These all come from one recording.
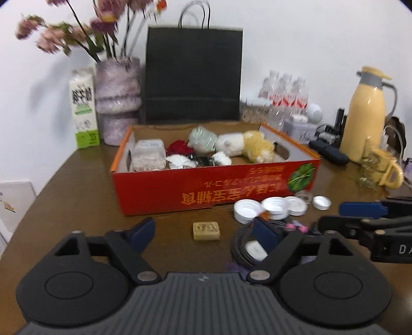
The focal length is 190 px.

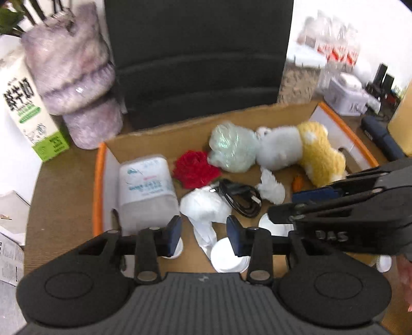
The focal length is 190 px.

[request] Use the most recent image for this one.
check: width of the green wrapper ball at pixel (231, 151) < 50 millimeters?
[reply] Nope
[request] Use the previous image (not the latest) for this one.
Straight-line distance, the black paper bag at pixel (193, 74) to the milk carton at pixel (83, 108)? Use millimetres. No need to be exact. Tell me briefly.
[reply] Approximately 317 millimeters.
